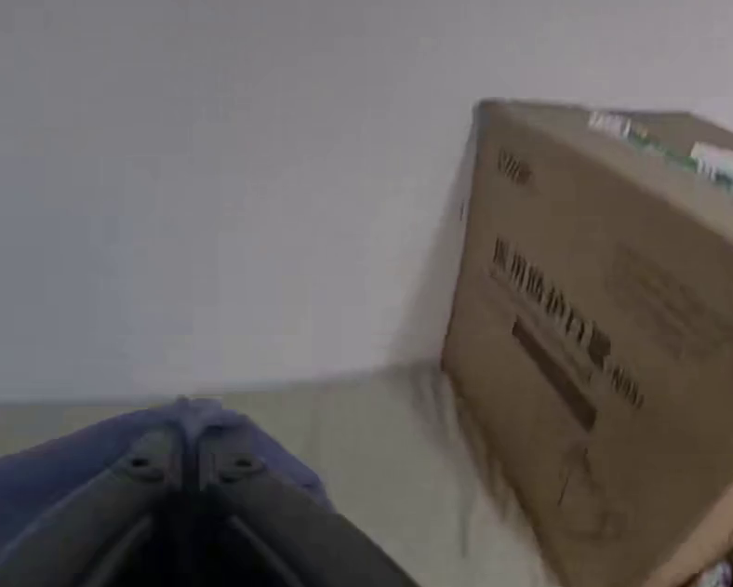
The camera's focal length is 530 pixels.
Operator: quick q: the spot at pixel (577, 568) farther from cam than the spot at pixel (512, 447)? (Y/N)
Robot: N
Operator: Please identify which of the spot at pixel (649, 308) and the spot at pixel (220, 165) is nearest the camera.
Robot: The spot at pixel (649, 308)
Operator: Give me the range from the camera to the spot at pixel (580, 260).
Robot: 65.6 centimetres
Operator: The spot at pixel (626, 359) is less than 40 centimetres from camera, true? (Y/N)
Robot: N
